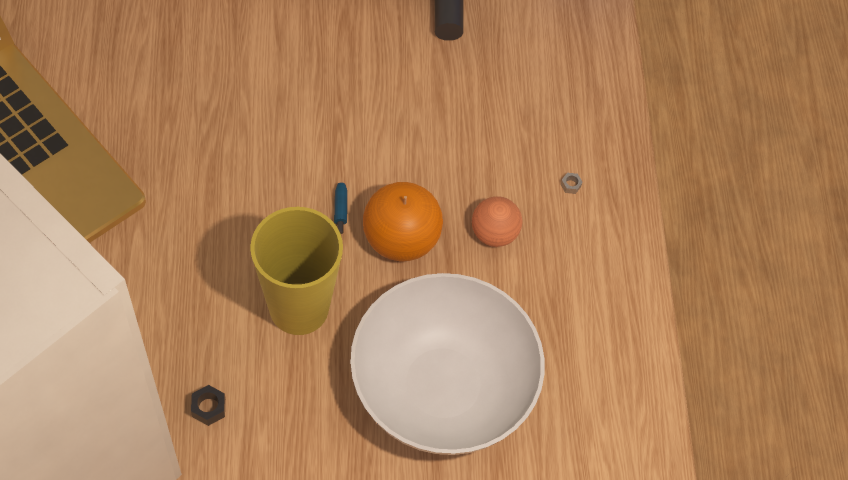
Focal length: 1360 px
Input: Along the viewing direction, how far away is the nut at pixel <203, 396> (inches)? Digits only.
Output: 42.2
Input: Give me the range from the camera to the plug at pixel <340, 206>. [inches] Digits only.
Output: 45.6
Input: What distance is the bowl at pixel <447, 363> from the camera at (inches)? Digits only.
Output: 43.4
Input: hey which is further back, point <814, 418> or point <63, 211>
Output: point <814, 418>
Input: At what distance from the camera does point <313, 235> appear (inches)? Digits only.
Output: 42.0
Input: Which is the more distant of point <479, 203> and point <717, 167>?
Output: point <717, 167>
